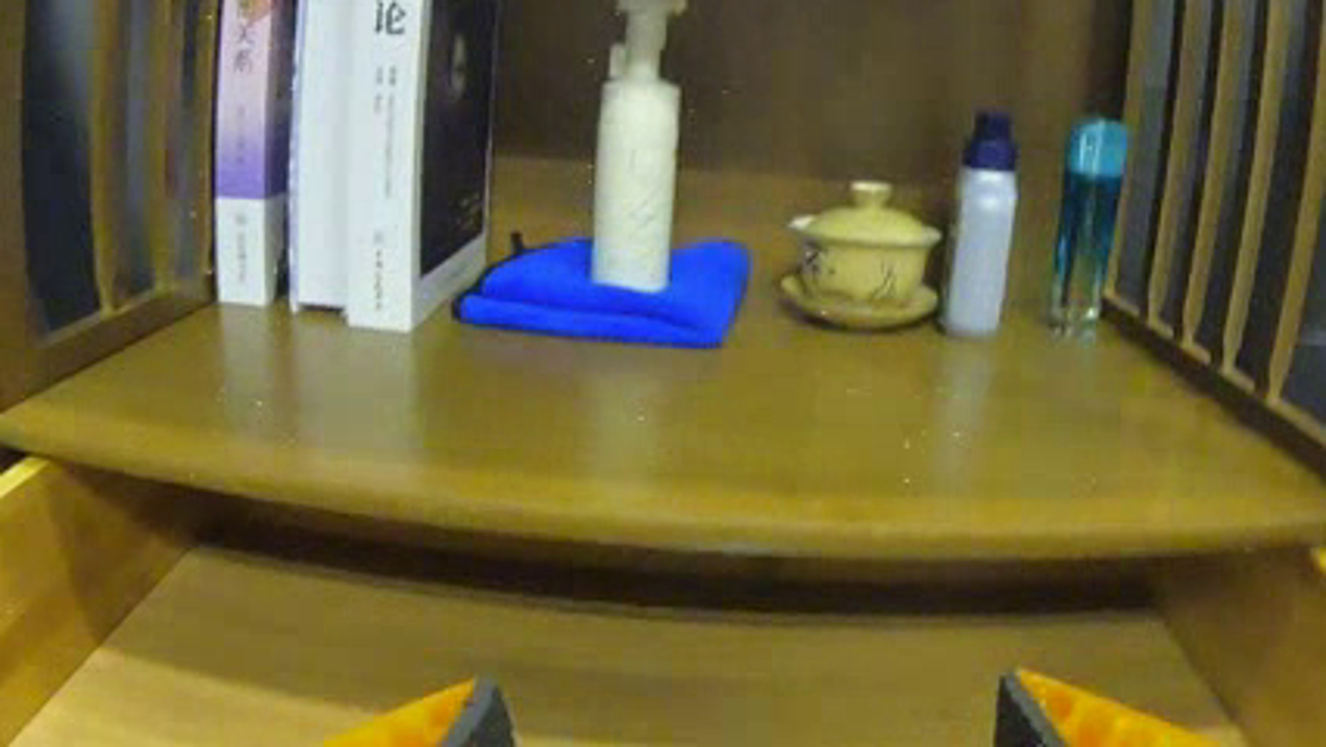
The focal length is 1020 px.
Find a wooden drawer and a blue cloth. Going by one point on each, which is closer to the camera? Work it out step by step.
Wooden drawer: at (107, 639), depth ≈ 33.8 cm
Blue cloth: at (536, 297), depth ≈ 50.6 cm
Comparison: 33.8 < 50.6
Answer: wooden drawer
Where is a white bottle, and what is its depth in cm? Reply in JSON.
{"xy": [633, 104], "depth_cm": 52.9}
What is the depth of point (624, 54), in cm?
54.1
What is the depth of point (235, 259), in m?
0.489
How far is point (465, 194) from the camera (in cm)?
57.5
